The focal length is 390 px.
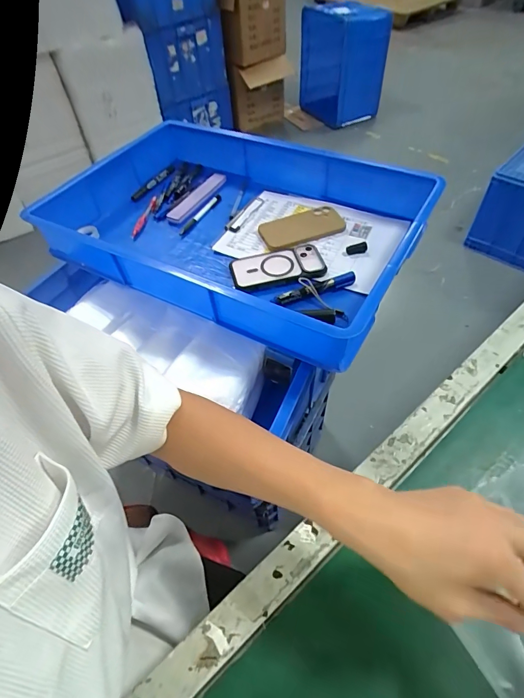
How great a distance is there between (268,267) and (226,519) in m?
0.809

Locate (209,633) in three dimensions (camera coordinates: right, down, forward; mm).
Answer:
(-50, 273, 376)

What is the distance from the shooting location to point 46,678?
255 millimetres

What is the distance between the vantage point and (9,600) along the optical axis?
23.4 centimetres

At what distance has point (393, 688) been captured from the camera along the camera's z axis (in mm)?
354

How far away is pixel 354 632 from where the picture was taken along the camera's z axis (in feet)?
1.259

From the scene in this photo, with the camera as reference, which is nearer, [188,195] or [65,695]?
[65,695]

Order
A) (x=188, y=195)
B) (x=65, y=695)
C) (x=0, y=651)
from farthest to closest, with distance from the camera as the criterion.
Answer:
(x=188, y=195)
(x=65, y=695)
(x=0, y=651)

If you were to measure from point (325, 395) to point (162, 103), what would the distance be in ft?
6.185

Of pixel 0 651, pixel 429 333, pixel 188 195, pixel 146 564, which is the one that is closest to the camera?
pixel 0 651

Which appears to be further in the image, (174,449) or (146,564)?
(146,564)

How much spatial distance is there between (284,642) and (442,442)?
28.8 cm

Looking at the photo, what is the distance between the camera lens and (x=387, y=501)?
312 mm

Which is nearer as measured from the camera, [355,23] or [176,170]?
[176,170]

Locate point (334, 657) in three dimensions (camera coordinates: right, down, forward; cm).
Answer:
(6.9, 29.4, 37.4)

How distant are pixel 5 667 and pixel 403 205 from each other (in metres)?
0.772

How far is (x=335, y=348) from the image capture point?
47.6 cm

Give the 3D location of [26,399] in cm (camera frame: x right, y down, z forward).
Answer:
(-16.4, 3.5, 27.3)

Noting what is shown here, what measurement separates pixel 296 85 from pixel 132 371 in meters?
2.432

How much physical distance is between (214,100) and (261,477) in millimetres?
2257

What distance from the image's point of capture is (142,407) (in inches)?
13.78

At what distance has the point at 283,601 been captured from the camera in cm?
39.2

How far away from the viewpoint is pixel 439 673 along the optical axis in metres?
0.352
